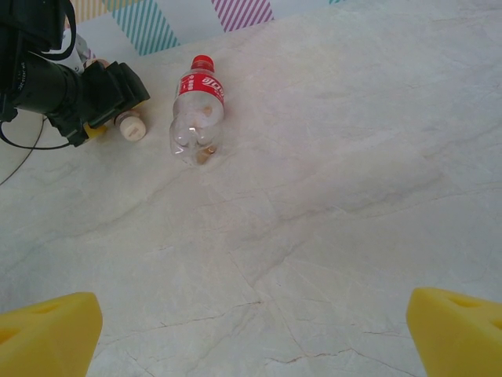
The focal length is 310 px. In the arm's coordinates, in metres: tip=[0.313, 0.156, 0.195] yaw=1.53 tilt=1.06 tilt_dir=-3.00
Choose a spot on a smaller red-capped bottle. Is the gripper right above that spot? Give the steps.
Smaller red-capped bottle: pixel (198, 109)
Going straight down, the gripper lands at: (323, 354)
Error right in the image ≈ -0.098 m
Error up in the image ≈ 0.241 m
Image right, in the arm's axes = (cos(yaw), sin(yaw)) = (cos(1.53), sin(1.53)) = (0.041, 0.999)
Image up, in the arm's axes = (-sin(yaw), cos(yaw)) = (-0.999, 0.041)
Move = error right × image right + error up × image up = -0.098 × (0.041, 0.999) + 0.241 × (-0.999, 0.041) = (-0.245, -0.088) m
Target = tip + move = (0.313, 0.156) + (-0.245, -0.088) = (0.068, 0.068) m
Distance to move = √((-0.245)² + (-0.088)²) = 0.260 m
Lined up (within 0.02 m)? 0.260 ≥ 0.02, so no
